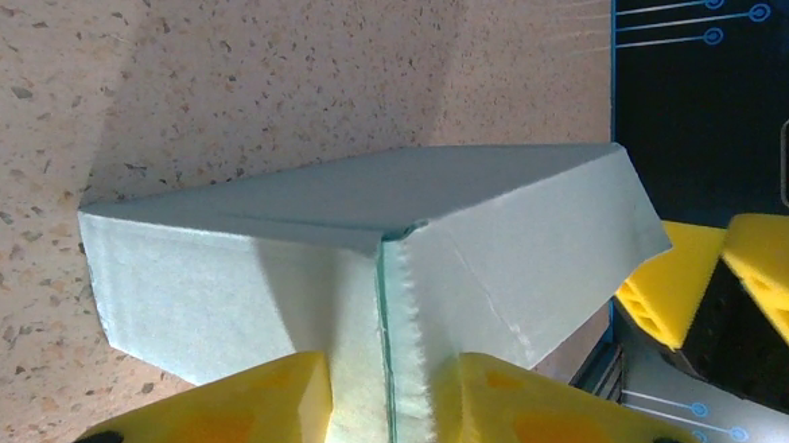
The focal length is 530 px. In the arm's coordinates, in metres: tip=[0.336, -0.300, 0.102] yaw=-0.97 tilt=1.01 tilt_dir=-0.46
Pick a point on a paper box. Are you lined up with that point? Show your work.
Paper box: at (396, 261)
Going straight down, the gripper lands at: (384, 380)
Error right in the picture ≈ -0.007 m (as if seen from straight overhead; perspective puts the point's pixel right of the landing spot)
Error up in the picture ≈ 0.023 m
Picture right, in the arm's axes = (cos(yaw), sin(yaw)) = (cos(-0.97), sin(-0.97)) = (0.565, -0.825)
Picture up, in the arm's axes = (-sin(yaw), cos(yaw)) = (0.825, 0.565)
Move = error right * picture right + error up * picture up = -0.007 * (0.565, -0.825) + 0.023 * (0.825, 0.565) = (0.015, 0.019) m
New position = tip + move = (0.336, -0.300) + (0.015, 0.019) = (0.351, -0.281) m
Distance to move = sqrt(0.015^2 + 0.019^2) = 0.024 m
Lined up (within 0.02 m)? 0.024 >= 0.02, so no
